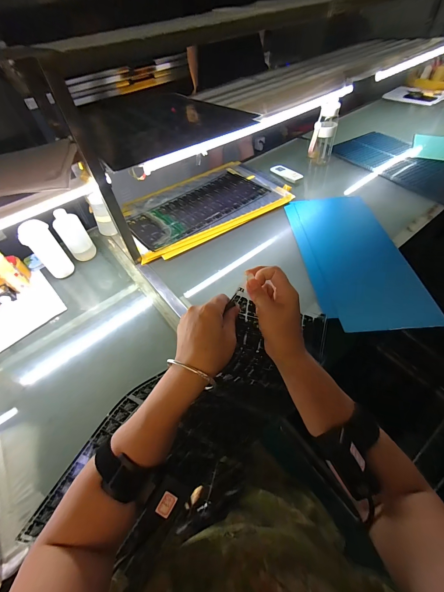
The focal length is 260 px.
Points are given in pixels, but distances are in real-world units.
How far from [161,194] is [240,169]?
1.210 feet

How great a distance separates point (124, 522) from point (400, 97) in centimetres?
227.5

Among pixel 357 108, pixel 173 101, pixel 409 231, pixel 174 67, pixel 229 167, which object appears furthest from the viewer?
pixel 174 67

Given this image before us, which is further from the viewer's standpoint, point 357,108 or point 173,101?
point 357,108

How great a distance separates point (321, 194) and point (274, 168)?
0.311 metres

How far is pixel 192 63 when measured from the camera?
1.595 metres

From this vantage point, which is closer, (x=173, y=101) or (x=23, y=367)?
(x=23, y=367)

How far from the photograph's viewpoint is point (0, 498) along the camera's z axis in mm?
468

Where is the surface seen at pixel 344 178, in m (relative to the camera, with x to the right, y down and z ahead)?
(0.611, -0.589, 1.290)

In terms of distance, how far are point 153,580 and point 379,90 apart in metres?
2.231

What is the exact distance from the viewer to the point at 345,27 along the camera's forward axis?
166.0cm

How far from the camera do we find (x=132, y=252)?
0.792 m

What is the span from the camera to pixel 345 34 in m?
1.685

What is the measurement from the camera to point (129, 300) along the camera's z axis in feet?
2.451

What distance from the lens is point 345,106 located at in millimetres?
1629

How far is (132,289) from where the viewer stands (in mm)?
773

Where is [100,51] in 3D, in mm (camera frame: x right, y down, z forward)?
(-248, -500, 517)

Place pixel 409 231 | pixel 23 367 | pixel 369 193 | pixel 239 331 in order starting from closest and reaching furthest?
pixel 239 331 → pixel 23 367 → pixel 409 231 → pixel 369 193

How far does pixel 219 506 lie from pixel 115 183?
1.983 metres

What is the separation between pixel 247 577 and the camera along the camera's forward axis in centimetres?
23.7

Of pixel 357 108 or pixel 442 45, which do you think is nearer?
pixel 442 45

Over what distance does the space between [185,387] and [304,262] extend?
58.7cm

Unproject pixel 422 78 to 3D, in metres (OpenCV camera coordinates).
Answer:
(1.222, -1.327, 1.573)
